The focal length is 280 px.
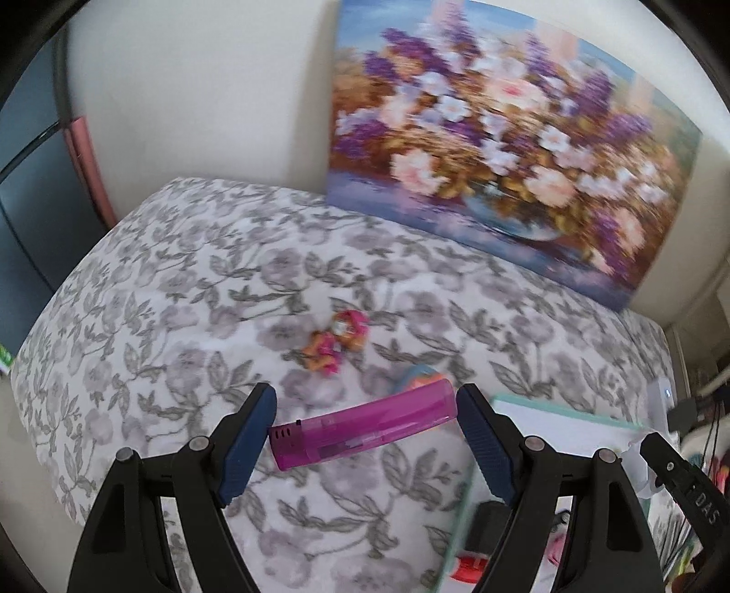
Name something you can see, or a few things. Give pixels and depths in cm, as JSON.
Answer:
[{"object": "pink lighter", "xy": [362, 424], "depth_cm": 10.4}, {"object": "floral bedspread", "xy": [205, 283], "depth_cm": 36.0}]

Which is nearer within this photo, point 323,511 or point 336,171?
point 323,511

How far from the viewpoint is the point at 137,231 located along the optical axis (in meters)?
0.443

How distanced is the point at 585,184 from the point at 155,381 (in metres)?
0.634

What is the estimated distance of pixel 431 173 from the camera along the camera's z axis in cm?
37.5

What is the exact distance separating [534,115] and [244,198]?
528 millimetres

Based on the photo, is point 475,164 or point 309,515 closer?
point 309,515

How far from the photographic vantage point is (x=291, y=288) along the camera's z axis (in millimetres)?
359

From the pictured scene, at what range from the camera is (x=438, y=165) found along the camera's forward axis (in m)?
0.364

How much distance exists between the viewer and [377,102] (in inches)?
12.93

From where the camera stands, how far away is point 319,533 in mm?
193

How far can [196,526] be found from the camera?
0.038 m

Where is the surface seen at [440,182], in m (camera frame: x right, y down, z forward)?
(0.115, -0.198, 0.380)

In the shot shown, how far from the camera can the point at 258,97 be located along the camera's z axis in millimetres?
419

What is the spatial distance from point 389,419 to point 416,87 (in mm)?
409

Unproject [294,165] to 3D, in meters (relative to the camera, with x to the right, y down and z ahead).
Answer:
(-0.145, -0.310, 0.518)

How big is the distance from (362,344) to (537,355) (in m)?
0.228

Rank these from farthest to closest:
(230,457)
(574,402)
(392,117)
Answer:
1. (392,117)
2. (574,402)
3. (230,457)
